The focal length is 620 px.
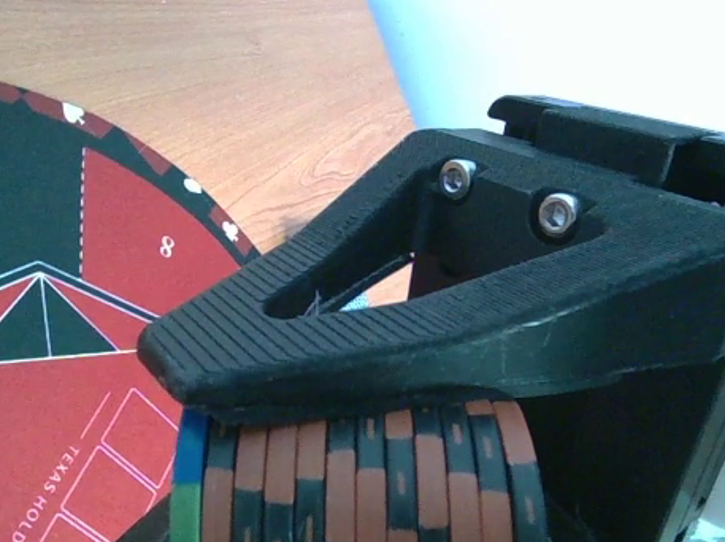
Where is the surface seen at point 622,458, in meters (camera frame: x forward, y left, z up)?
(0.102, -0.043, -0.031)

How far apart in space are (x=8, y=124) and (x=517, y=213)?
296 millimetres

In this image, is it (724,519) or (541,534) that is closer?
(541,534)

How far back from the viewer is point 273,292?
0.284 feet

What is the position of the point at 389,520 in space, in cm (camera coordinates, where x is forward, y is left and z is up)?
(6.8, -0.3, -2.8)

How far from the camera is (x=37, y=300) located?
29.8cm

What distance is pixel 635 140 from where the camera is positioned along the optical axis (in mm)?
108

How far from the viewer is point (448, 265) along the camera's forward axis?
0.115m

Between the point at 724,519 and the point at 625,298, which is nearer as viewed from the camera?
the point at 625,298

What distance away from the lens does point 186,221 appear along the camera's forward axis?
15.78 inches

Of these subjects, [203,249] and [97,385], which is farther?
[203,249]

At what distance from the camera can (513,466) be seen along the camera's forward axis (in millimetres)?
72

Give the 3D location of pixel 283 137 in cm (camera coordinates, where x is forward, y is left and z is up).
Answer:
(53.2, 6.8, 11.4)

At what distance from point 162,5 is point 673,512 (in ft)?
1.471

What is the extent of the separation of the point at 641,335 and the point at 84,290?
301mm

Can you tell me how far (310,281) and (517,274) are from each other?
3.0 centimetres

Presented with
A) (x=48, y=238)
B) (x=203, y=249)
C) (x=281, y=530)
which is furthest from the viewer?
(x=203, y=249)

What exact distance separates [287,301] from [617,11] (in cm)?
77.6

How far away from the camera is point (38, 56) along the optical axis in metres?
0.336

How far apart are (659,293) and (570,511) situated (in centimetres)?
4.7

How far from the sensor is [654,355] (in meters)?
0.085

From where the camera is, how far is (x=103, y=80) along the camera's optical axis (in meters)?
0.373

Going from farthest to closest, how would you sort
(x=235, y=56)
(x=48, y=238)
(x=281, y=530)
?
1. (x=235, y=56)
2. (x=48, y=238)
3. (x=281, y=530)
